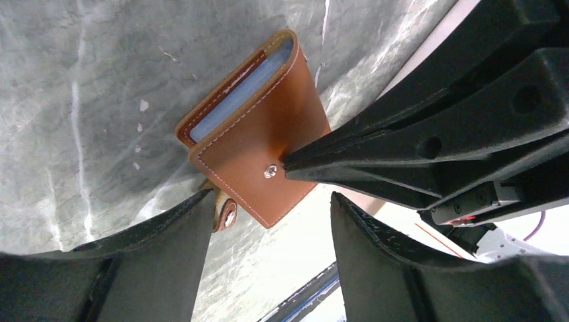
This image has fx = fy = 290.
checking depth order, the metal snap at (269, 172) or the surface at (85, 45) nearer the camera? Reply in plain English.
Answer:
Between the metal snap at (269, 172) and the surface at (85, 45), the lens is nearest to the surface at (85, 45).
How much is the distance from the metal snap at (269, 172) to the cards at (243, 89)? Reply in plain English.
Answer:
The actual distance between the metal snap at (269, 172) and the cards at (243, 89) is close to 4.9 centimeters.
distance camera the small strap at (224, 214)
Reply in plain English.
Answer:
Seen from the camera, the small strap at (224, 214) lies at a depth of 16.2 centimeters.
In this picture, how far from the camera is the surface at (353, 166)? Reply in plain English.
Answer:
Looking through the camera, the surface at (353, 166) is about 14.0 centimeters away.
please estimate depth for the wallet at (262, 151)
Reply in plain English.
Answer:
The wallet at (262, 151) appears at a camera distance of 15.0 centimeters.
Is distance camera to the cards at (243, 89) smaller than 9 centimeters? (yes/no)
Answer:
no
